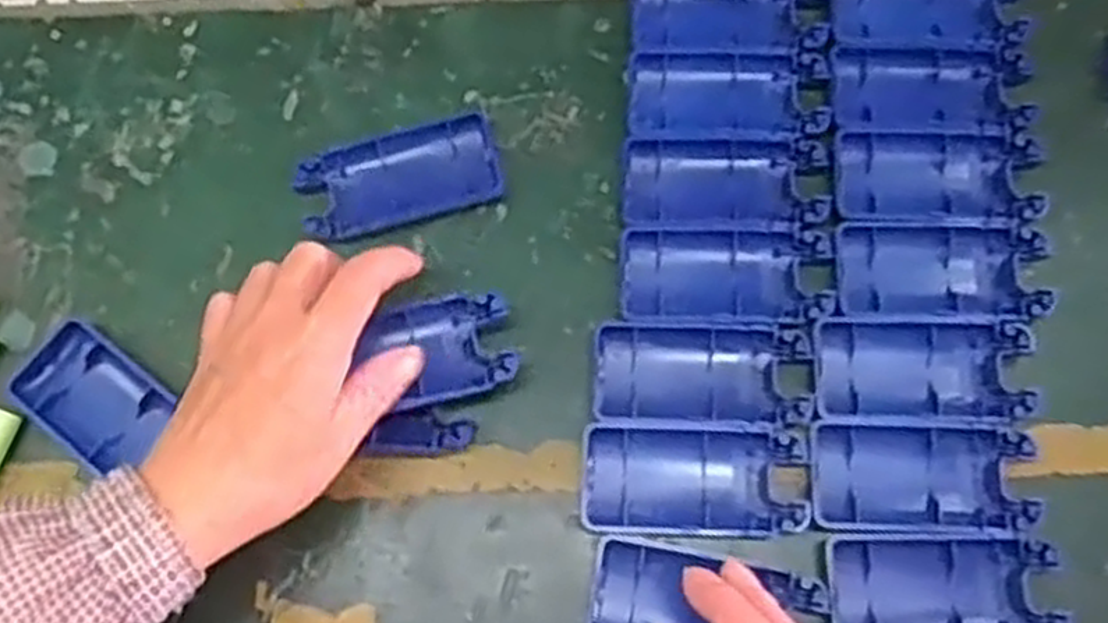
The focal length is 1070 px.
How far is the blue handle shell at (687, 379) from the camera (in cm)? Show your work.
Edges: (592, 393), (808, 400)
Actual span: about 9.5 cm
Span in pixels = sqrt((808 - 592)^2 + (400 - 393)^2) = 216 px
Depth = focal length * actual span / span in pixels = 1070 * 9.5 / 216 = 47.1 cm
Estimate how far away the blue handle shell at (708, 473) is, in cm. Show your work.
Edges: (579, 498), (808, 506)
Actual span: about 9.8 cm
Span in pixels = sqrt((808 - 579)^2 + (506 - 498)^2) = 229 px
Depth = focal length * actual span / span in pixels = 1070 * 9.8 / 229 = 45.8 cm
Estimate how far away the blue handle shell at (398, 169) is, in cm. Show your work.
Edges: (296, 191), (494, 137)
Actual span: about 9.6 cm
Span in pixels = sqrt((494 - 296)^2 + (191 - 137)^2) = 205 px
Depth = focal length * actual span / span in pixels = 1070 * 9.6 / 205 = 50.1 cm
